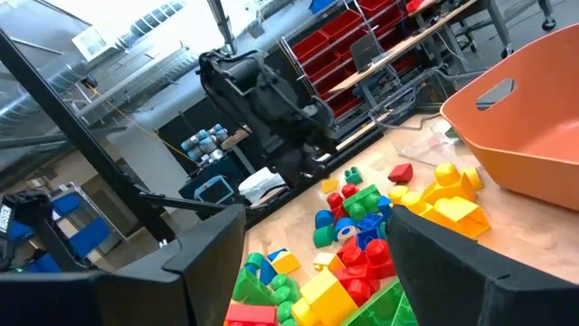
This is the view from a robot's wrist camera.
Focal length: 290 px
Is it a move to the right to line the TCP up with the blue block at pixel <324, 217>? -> yep
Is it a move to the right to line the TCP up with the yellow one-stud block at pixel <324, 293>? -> yep
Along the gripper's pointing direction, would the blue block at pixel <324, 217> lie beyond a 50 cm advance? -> nope
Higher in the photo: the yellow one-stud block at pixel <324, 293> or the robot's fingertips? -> the robot's fingertips
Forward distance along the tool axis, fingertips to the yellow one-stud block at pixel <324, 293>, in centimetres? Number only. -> 13.0
